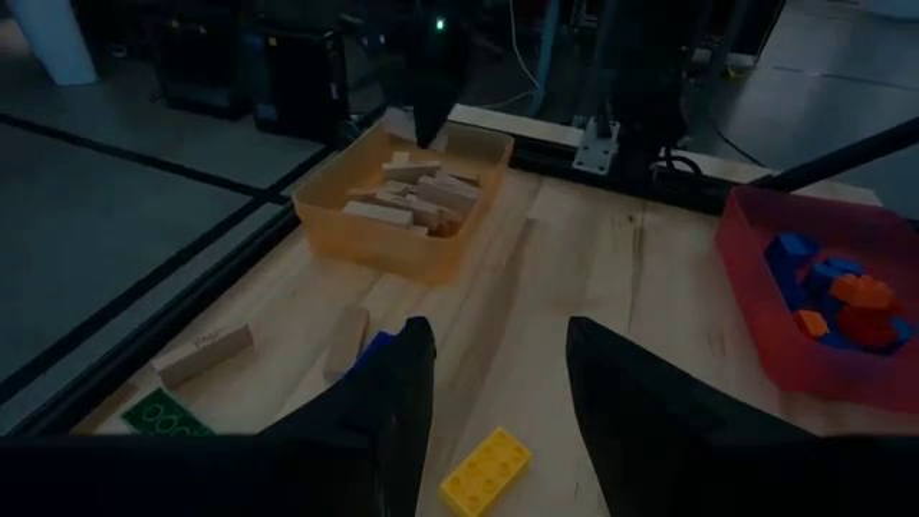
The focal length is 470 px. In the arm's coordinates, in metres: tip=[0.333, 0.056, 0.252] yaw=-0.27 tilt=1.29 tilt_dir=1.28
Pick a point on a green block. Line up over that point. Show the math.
Green block: pixel (158, 417)
Going straight down, the gripper lands: below the image
Error right in the image ≈ -0.215 m
Error up in the image ≈ 0.124 m
Image right, in the arm's axes = (cos(yaw), sin(yaw)) = (cos(-0.27), sin(-0.27)) = (0.964, -0.267)
Image up, in the arm's axes = (-sin(yaw), cos(yaw)) = (0.267, 0.964)
Move = error right · image right + error up · image up = -0.215 · (0.964, -0.267) + 0.124 · (0.267, 0.964) = (-0.174, 0.177) m
Goal = tip + move = (0.333, 0.056) + (-0.174, 0.177) = (0.159, 0.233) m
Distance to move = √((-0.174)² + 0.177²) = 0.248 m
Lined up before moving (within 0.02 m)? 0.248 ≥ 0.02, so no
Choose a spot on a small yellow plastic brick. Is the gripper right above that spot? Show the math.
Small yellow plastic brick: pixel (483, 476)
Going straight down, the gripper lands: below the image
Error right in the image ≈ 0.022 m
Error up in the image ≈ 0.093 m
Image right, in the arm's axes = (cos(yaw), sin(yaw)) = (cos(-0.27), sin(-0.27)) = (0.964, -0.267)
Image up, in the arm's axes = (-sin(yaw), cos(yaw)) = (0.267, 0.964)
Move = error right · image right + error up · image up = 0.022 · (0.964, -0.267) + 0.093 · (0.267, 0.964) = (0.046, 0.084) m
Goal = tip + move = (0.333, 0.056) + (0.046, 0.084) = (0.379, 0.140) m
Distance to move = √(0.046² + 0.084²) = 0.096 m
Lined up (within 0.02 m)? 0.096 ≥ 0.02, so no
